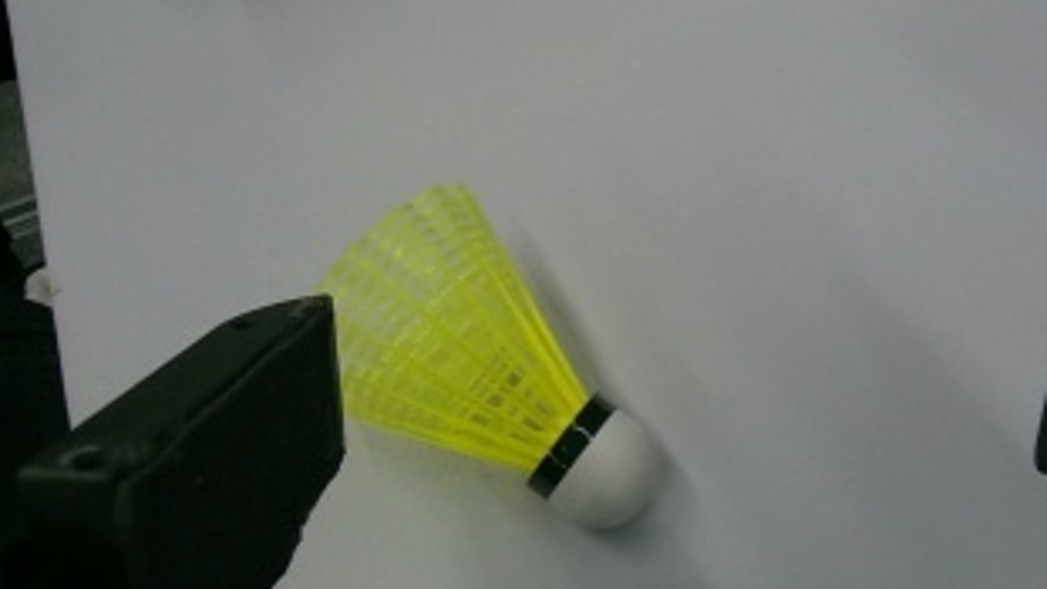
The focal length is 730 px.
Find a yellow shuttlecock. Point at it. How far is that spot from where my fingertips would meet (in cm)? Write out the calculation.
Where the fingertips would meet: pixel (672, 308), depth ≈ 11.2 cm
Yellow shuttlecock: pixel (459, 375), depth ≈ 15.5 cm
Forward = object depth - fingertip depth = 15.5 - 11.2 = 4.3 cm
Right of the fingertips ≈ -4.2 cm
Down from the fingertips ≈ 1.7 cm
Straight-line distance = √(forward² + right² + down²) = √(4.3² + (-4.2)² + 1.7²) = 6.2 cm
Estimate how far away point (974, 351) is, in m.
0.194
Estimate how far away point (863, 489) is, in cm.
17.4
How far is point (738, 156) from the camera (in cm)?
24.0
